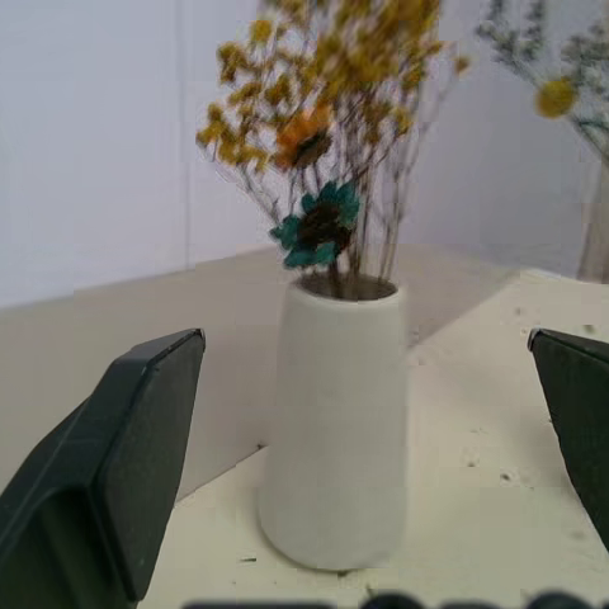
**Question:** Looking at the picture, what's the actual width of the tall vase at column 333, row 497? No need to be exact. Tell me briefly.
**Answer:** Roughly 6 centimetres.

**Question:** The tall vase at column 333, row 497 is how far from the camera? No need to be exact. Tell me briefly.
**Answer:** About 22 centimetres.

